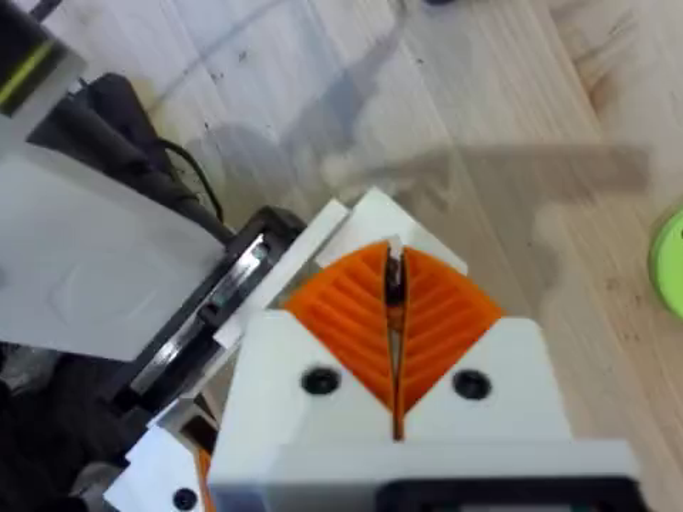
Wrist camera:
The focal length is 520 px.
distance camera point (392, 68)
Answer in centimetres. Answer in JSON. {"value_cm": 35.9}
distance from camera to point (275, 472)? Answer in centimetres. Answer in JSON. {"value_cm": 9.6}
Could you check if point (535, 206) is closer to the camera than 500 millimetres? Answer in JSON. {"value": true}
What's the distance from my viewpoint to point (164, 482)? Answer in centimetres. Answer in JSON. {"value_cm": 22.6}
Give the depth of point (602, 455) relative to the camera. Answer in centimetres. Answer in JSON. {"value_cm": 9.2}
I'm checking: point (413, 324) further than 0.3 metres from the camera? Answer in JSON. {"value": false}
